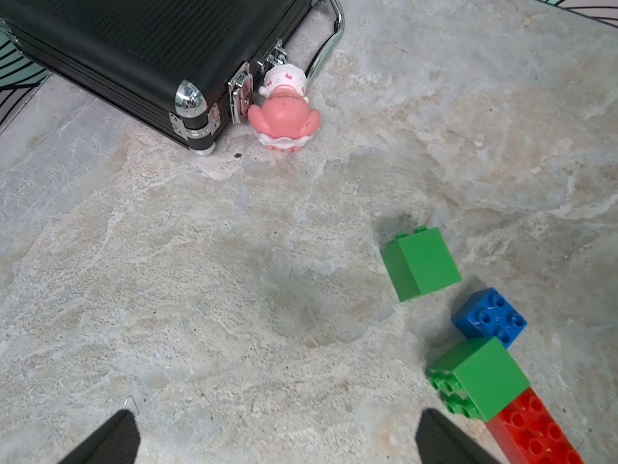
the green brick located at (477,377) lateral side vs the fingertips: right
the green brick located at (477,377) distance along gripper axis: 6.8 cm
the studs-up blue brick located at (486,318) left or right of hand: right
end effector approach distance the studs-up blue brick located at (486,318): 10.0 cm
